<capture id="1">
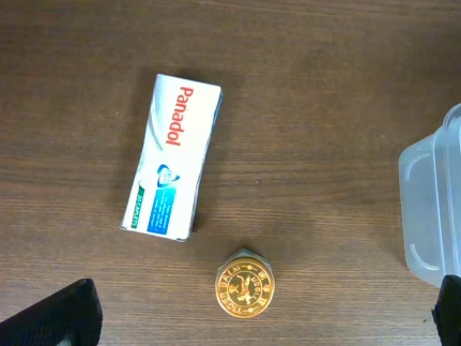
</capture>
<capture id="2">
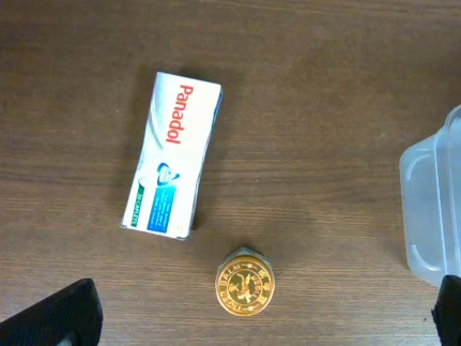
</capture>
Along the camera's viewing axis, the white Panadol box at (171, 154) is 26.5 centimeters out.
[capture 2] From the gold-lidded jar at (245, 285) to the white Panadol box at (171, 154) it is 10.8 centimeters.
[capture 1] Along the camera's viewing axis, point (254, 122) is 29.9 centimeters out.
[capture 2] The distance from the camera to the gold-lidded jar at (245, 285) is 23.0 centimeters.
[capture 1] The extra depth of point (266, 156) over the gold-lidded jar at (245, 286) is 6.5 centimeters.
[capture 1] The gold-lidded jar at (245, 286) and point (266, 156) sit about 11.2 centimeters from each other.
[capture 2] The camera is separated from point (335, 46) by 30.3 centimeters.
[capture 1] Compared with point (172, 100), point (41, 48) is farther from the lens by 4.3 centimeters.
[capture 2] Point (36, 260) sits 29.3 centimeters from the camera.
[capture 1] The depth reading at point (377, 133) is 29.2 centimeters.
